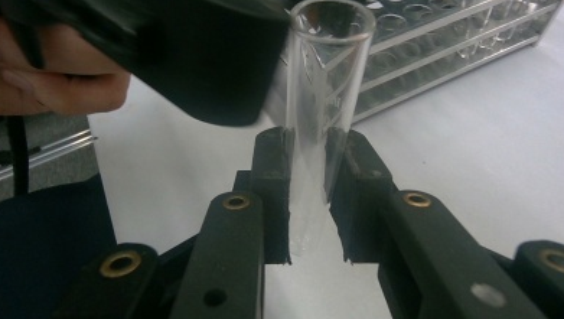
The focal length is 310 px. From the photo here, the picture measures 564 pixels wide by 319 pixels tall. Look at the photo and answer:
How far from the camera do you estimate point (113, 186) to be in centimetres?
23.6

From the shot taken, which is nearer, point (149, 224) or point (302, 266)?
point (302, 266)

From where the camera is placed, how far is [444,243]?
2.37 inches

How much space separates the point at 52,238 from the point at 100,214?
0.130ft

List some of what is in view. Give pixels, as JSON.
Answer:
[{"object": "clear empty test tube", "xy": [325, 93]}]

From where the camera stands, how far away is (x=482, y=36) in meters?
0.244

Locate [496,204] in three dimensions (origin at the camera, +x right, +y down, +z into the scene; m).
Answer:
(0.140, 0.029, 0.201)

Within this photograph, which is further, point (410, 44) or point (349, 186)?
point (410, 44)

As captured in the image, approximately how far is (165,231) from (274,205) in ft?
0.512

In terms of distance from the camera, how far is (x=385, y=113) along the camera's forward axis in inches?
10.10

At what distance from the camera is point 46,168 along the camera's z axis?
44.84 inches

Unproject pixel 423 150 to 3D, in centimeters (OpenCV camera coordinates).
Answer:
(10.5, -0.6, 23.2)

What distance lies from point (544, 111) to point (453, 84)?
0.229 feet

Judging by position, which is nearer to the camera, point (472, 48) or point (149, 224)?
point (149, 224)

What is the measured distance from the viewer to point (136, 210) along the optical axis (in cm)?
22.2

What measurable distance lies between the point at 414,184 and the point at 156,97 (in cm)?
23.5

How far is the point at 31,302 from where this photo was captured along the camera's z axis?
230mm

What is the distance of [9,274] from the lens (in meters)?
0.242
